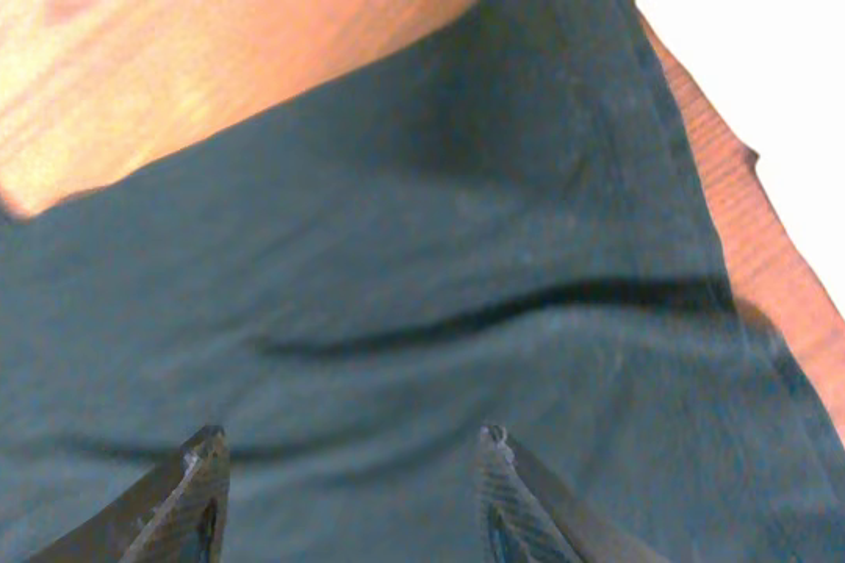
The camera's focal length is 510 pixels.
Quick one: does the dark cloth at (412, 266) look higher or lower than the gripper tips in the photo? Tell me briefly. In the photo, the dark cloth at (412, 266) appears higher than the gripper tips.
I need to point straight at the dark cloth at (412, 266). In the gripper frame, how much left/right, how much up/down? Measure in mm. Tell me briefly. Move 29 mm right and 26 mm down.
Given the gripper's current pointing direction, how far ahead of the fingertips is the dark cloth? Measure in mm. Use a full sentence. The remaining forward travel before the fingers are even with the dark cloth is 155 mm.
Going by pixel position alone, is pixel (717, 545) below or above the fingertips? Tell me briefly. Pixel (717, 545) appears below the fingertips in the camera image.
